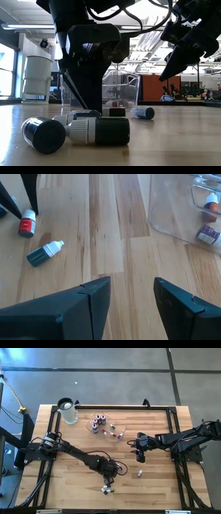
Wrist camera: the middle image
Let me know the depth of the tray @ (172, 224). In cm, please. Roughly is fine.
It's 22cm away.
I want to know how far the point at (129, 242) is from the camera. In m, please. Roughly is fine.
Somewhere near 0.21m.
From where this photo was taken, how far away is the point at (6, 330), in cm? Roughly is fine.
It's 4cm away.
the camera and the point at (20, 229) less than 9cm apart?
No
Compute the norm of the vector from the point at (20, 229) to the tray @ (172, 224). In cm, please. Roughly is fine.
That's roughly 22cm.
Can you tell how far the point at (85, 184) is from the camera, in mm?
The depth is 265mm.
